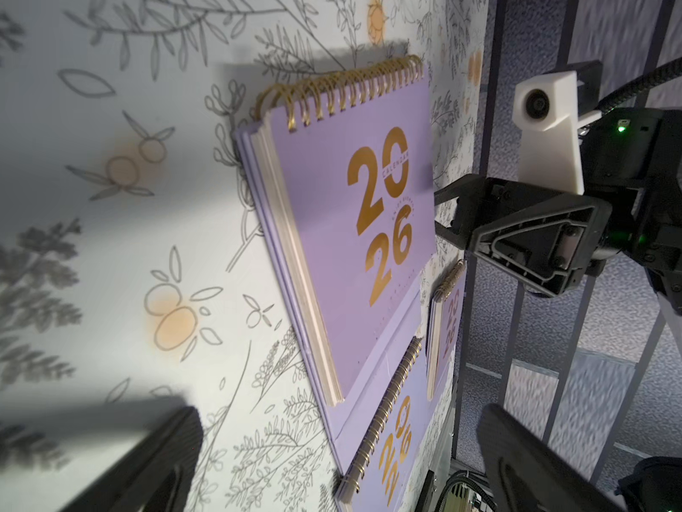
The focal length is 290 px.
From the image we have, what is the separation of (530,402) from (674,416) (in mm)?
205

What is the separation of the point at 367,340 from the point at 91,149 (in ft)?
0.52

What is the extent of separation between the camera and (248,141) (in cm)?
9.4

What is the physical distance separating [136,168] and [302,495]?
179mm

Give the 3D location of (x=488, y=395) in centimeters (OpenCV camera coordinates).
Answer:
(34.0, 30.0, 66.7)

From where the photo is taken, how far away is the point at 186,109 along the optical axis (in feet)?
0.26

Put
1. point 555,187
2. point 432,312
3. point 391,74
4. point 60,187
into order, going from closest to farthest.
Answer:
point 60,187, point 391,74, point 555,187, point 432,312

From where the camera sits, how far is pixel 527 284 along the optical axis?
0.702 ft

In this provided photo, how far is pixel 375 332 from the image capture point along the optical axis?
0.19m

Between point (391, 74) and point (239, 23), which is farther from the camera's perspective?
point (391, 74)

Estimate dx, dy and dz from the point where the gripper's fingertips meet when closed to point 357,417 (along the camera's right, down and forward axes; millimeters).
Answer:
(13, 58, 111)

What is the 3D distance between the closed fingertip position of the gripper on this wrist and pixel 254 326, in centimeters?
4.5

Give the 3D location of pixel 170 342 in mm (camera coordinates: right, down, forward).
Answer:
(-52, 25, 86)

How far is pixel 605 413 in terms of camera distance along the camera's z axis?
543mm

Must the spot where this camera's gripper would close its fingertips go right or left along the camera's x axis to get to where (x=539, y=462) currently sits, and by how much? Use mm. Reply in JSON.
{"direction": "right", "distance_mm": 48}

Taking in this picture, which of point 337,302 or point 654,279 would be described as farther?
point 654,279

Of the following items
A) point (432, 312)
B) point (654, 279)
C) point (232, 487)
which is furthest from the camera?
point (432, 312)

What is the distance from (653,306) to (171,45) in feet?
2.14

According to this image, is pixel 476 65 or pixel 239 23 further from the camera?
pixel 476 65

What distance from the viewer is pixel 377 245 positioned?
0.561 feet

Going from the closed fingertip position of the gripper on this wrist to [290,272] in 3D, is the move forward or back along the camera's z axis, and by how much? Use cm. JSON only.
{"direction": "forward", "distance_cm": 2.4}

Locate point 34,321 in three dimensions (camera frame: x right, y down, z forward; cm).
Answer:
(-6.6, 1.3, 6.0)

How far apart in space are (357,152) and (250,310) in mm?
83

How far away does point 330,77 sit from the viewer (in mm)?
125

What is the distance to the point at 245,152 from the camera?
0.314 feet

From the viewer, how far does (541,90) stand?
194 mm
